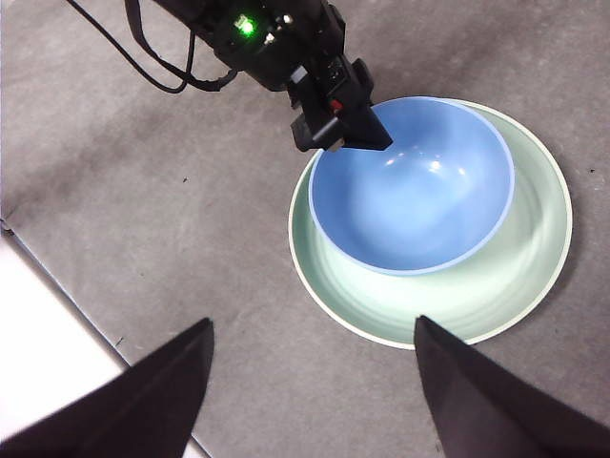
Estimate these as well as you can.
Prompt: From the camera, how far is the spot at (27, 316) in cm? A rough figure will do.
Response: 40

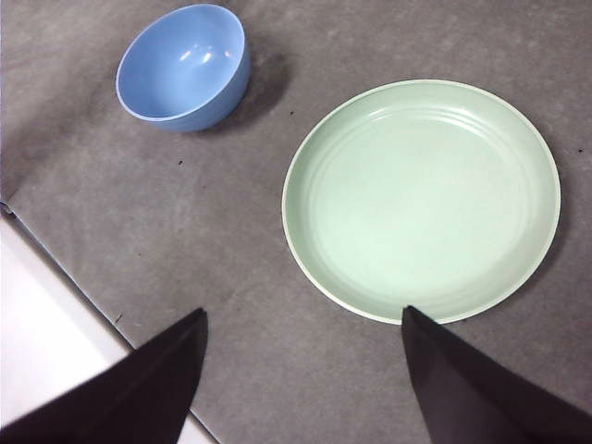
Prompt: From the camera, how far is the spot at (22, 361) in cm? A rough figure will do.
Response: 38

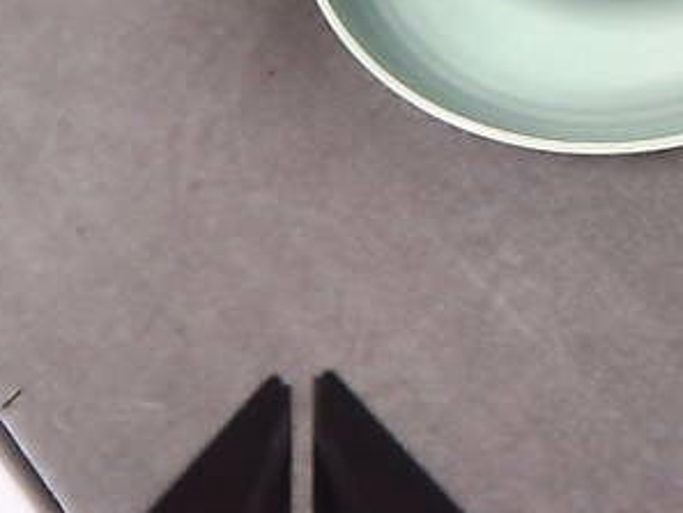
Prompt: From the camera, how far is the spot at (182, 371) in cm? A rough figure will do.
Response: 34

